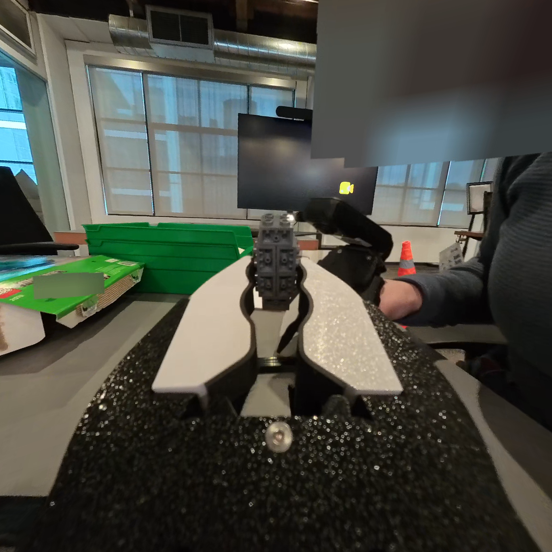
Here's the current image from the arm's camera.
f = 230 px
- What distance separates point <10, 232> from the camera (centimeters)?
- 96.4 centimeters
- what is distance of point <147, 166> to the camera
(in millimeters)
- 3657 millimeters
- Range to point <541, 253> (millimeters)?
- 198 millimeters
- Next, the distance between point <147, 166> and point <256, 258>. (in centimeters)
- 442.7 centimeters
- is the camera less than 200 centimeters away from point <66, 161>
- nope
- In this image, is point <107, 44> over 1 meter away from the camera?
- yep
